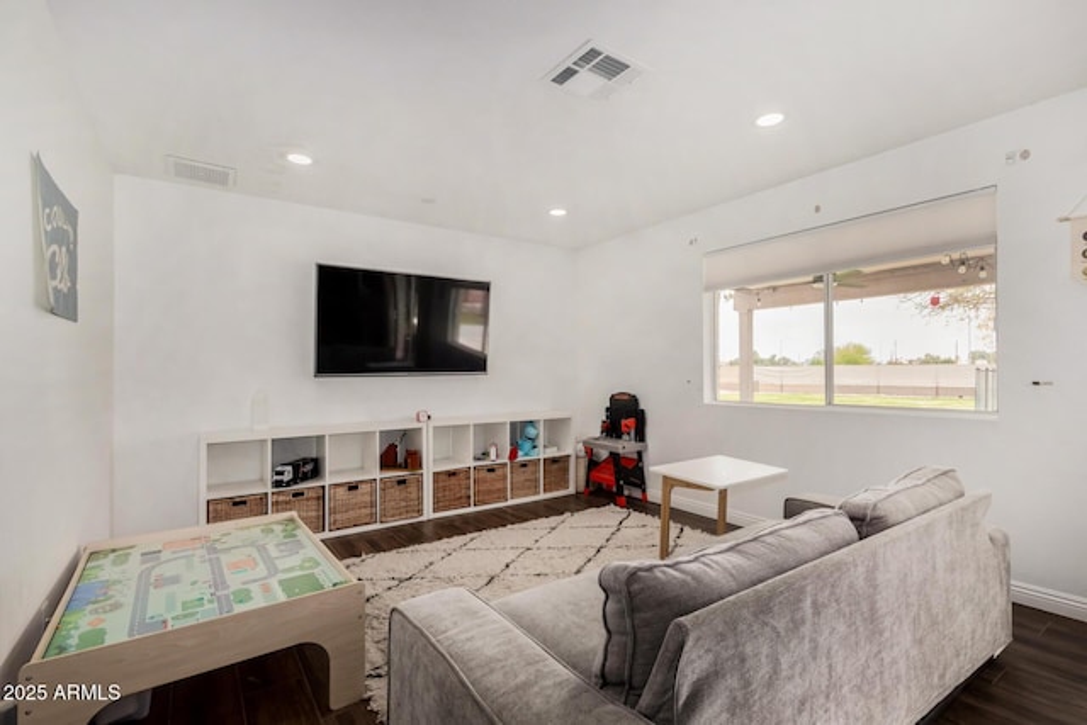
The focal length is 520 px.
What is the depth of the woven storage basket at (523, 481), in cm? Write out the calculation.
Opposite edges: (526, 460), (525, 497)
Real size ≈ 33.4 cm
Size in the image = √((526 - 525)² + (497 - 460)²) = 37 px
Distance from the camera = focal length × real size / size in the image = 520 × 33.4 / 37 = 469.4 cm
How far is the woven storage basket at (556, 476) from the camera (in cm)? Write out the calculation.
Opposite edges: (556, 456), (556, 492)
Real size ≈ 33.3 cm
Size in the image = 492 - 456 = 36 px
Distance from the camera = focal length × real size / size in the image = 520 × 33.3 / 36 = 481.0 cm
